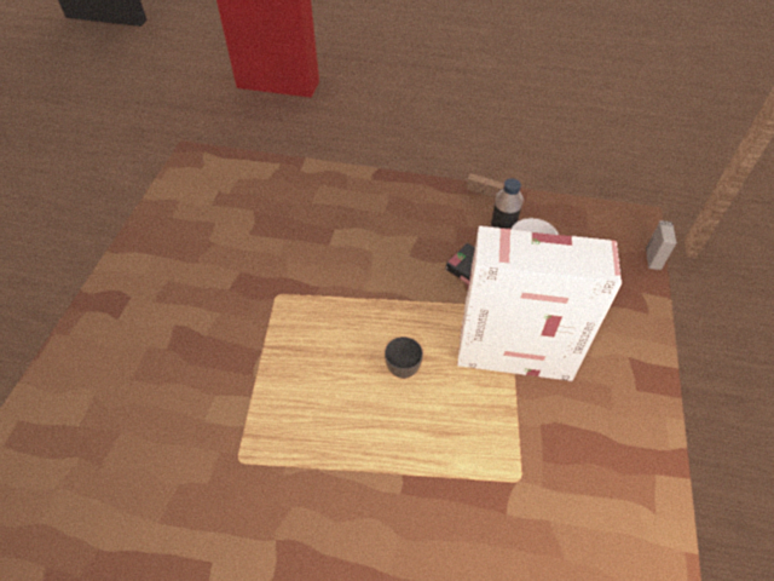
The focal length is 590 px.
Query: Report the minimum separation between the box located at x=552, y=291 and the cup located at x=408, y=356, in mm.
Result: 60
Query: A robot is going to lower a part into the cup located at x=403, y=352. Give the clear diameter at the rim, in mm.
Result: 59
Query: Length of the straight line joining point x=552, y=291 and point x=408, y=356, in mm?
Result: 289
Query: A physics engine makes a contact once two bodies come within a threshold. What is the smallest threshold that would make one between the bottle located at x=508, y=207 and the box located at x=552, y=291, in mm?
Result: 226
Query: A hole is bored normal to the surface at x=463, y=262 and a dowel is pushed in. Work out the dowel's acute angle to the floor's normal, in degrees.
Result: 0
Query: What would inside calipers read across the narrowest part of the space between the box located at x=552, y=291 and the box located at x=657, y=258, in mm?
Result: 244
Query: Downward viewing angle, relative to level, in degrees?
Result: 52
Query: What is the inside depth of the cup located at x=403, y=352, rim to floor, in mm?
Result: 41
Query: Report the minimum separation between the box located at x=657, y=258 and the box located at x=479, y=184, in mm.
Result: 297
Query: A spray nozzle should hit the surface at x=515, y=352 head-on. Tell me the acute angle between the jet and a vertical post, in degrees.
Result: 90
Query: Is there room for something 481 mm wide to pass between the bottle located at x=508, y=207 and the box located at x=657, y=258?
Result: Nope.
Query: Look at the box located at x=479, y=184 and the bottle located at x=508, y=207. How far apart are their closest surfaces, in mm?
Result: 58
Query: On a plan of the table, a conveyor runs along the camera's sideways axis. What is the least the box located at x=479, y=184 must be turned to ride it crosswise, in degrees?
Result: 64
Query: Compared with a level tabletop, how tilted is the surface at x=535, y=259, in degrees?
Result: 0
